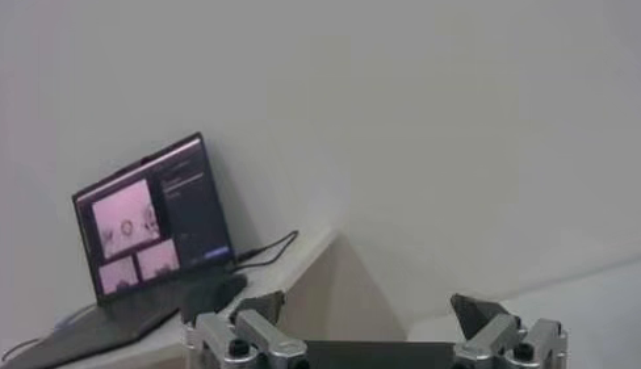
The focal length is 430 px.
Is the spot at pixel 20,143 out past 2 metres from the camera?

nope

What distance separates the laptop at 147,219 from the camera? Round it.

0.88 metres or so.

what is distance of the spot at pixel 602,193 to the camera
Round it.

About 0.62 metres from the camera.

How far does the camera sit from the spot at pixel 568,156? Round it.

It's roughly 0.62 metres from the lens.

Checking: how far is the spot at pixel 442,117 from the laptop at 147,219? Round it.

About 0.60 metres, straight-line.

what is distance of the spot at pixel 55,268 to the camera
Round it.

Maybe 1.05 metres.

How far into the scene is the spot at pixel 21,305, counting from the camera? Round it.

Looks like 1.12 metres.

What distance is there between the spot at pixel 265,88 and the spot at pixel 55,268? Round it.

roughly 0.69 metres

